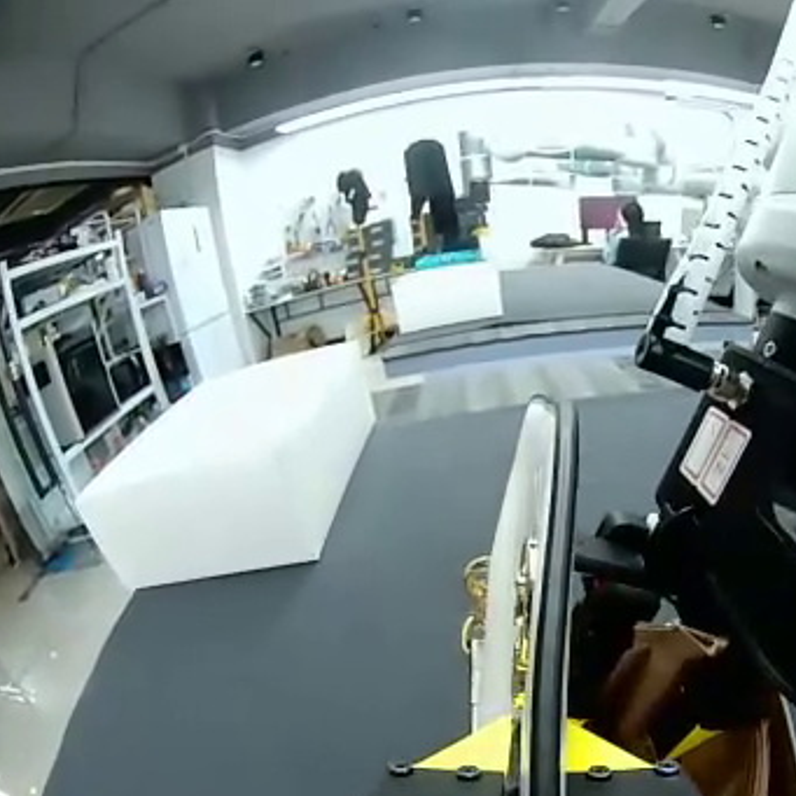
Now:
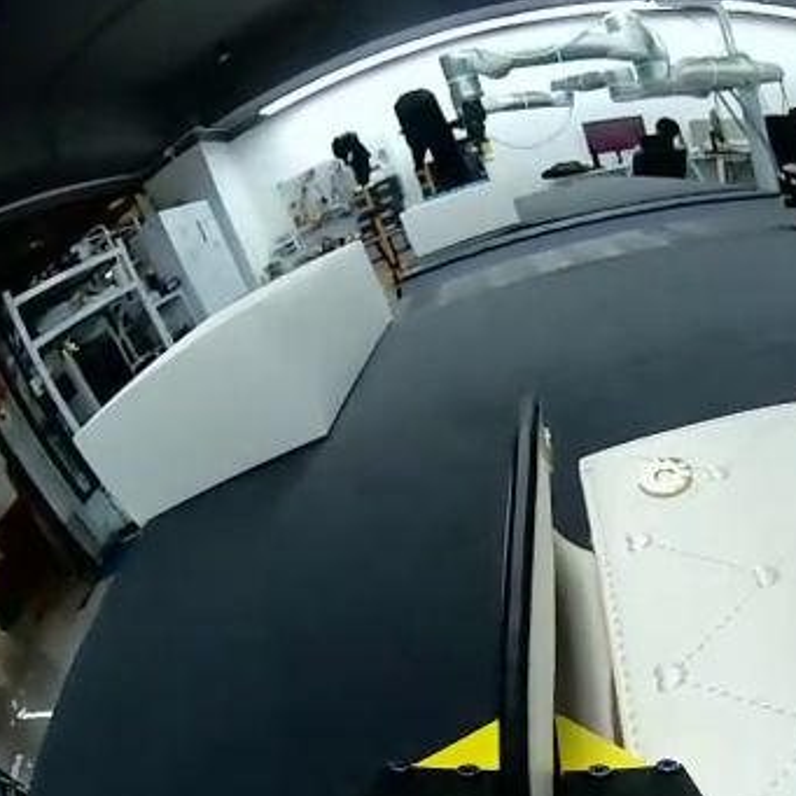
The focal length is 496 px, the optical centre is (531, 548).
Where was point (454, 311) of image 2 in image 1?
[433, 431]
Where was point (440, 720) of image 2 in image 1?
out of view
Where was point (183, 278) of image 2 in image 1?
[170, 285]
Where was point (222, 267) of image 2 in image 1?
[210, 281]
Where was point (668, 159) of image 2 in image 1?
[652, 252]
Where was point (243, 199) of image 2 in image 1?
[242, 214]
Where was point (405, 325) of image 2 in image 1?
[386, 434]
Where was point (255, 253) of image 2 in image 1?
[243, 272]
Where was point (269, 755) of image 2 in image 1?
out of view
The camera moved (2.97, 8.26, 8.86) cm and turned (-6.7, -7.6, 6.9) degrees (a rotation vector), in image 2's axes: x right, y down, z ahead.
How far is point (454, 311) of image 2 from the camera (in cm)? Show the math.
In image 1: (433, 431)
Lens distortion: too large to triangulate
Depth: about 63.8 cm
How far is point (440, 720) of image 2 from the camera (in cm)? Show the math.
In image 1: out of view, so can't triangulate
Depth: about 19.3 cm
